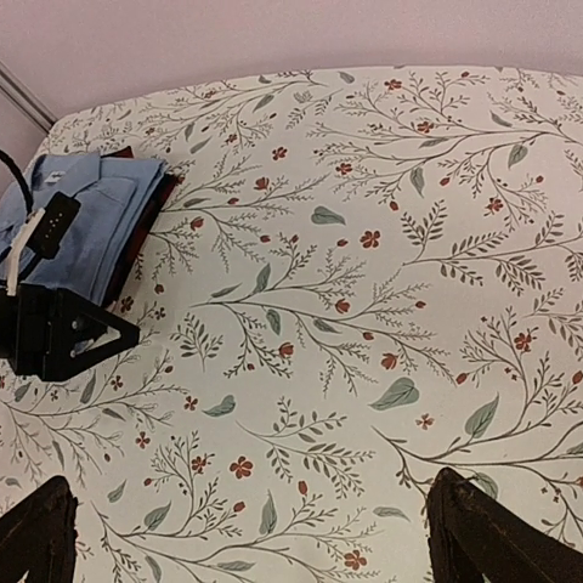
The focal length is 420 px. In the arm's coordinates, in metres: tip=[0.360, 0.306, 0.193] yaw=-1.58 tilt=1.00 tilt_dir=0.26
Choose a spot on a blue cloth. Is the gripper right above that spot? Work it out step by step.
Blue cloth: pixel (113, 188)
Going straight down, the gripper lands at: (362, 492)
Offset right in the image ≈ -0.224 m
Offset up in the image ≈ 0.316 m
Image right, in the arm's axes = (cos(yaw), sin(yaw)) = (cos(-1.58), sin(-1.58)) = (-0.009, -1.000)
Image up, in the arm's axes = (-sin(yaw), cos(yaw)) = (1.000, -0.009)
Move = offset right × image right + offset up × image up = -0.224 × (-0.009, -1.000) + 0.316 × (1.000, -0.009) = (0.318, 0.221) m
Goal = tip + move = (0.360, 0.306) + (0.318, 0.221) = (0.678, 0.527) m
Distance to move = √(0.318² + 0.221²) = 0.387 m
Lined up (within 0.02 m)? 0.387 ≥ 0.02, so no
